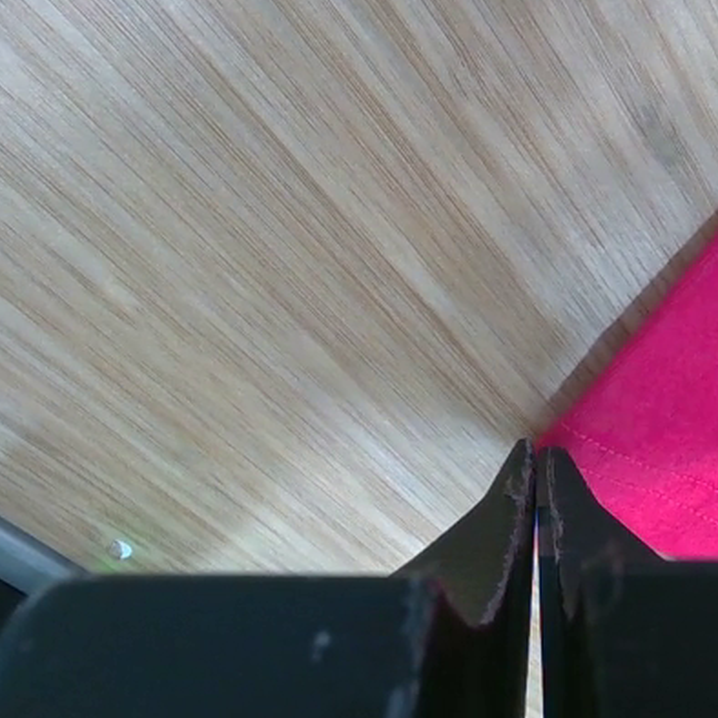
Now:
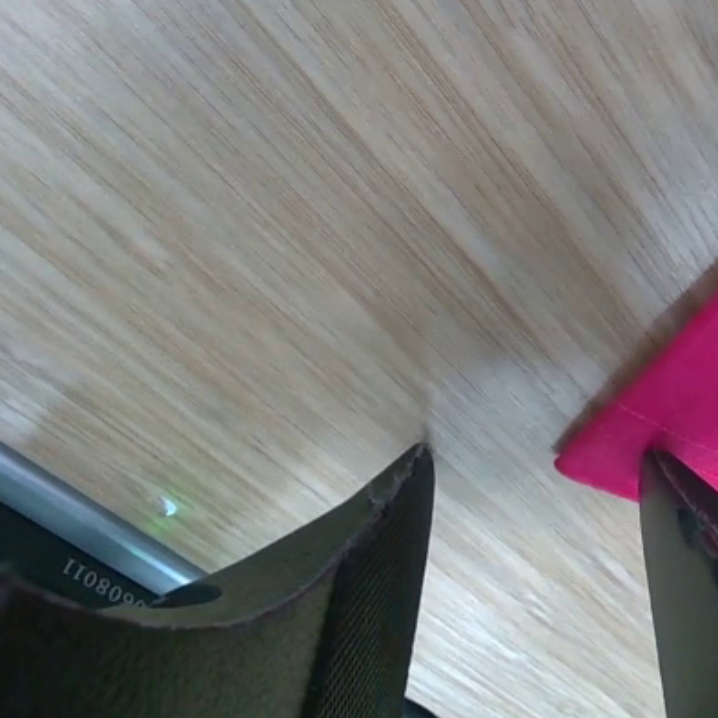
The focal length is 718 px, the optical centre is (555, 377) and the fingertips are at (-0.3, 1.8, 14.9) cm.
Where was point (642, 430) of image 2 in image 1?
[585, 450]
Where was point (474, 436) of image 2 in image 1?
[429, 471]
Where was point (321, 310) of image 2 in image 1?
[284, 353]
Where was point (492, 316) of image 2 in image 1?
[445, 355]
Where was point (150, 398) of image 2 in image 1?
[111, 440]
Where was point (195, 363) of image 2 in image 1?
[159, 405]
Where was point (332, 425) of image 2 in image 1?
[291, 463]
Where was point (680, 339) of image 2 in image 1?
[616, 365]
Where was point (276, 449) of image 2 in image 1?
[235, 488]
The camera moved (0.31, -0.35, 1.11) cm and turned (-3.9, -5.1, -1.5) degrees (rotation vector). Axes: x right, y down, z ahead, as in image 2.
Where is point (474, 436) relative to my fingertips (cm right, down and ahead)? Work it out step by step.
Match in image 1: (429, 471)
Lens distortion: small
Corrected for the turn = (429, 471) rotated by (3.9, 5.1, 1.5) degrees = (493, 418)
Parallax in x = 493 − 474 = 19 px
Pixels from centre = 493 − 555 = -62 px
Depth = (focal length × move right − pixels from centre × move ahead) ÷ parallax = (718 × 0.31 − (-62) × 1.11) ÷ 19 = (222.58 − (-68.82)) ÷ 19 = 291.4 ÷ 19 = 15.3 cm
Right of the camera = (x − centre x) × depth ÷ focal length = (474 − 555) × 15.3 ÷ 718 = -1.7 cm
Down from the camera = (y − centre y) × depth ÷ focal length = (436 − 377) × 15.3 ÷ 718 = 1.3 cm
From the fingertips = (right, down, depth) − fingertips = (-1.7, 1.3, 15.3) − (-0.3, 1.8, 14.9) = (-1.4, -0.5, 0.4) cm
Between the fingers? maybe
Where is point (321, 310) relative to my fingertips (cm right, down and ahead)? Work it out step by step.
Match in image 1: (284, 353)
Lens distortion: small
Corrected for the turn = (284, 353) rotated by (3.9, 5.1, 1.5) degrees = (355, 299)
Parallax in x = 355 − 321 = 34 px
Pixels from centre = 355 − 555 = -200 px
Depth = (focal length × move right − pixels from centre × move ahead) ÷ parallax = (718 × 0.31 − (-200) × 1.11) ÷ 34 = (222.58 − (-222)) ÷ 34 = 444.58 ÷ 34 = 13.1 cm
Right of the camera = (x − centre x) × depth ÷ focal length = (321 − 555) × 13.1 ÷ 718 = -4.3 cm
Down from the camera = (y − centre y) × depth ÷ focal length = (310 − 377) × 13.1 ÷ 718 = -1.2 cm
From the fingertips = (right, down, depth) − fingertips = (-4.3, -1.2, 13.1) − (-0.3, 1.8, 14.9) = (-4.0, -3.0, -1.8) cm
Between the fingers? no
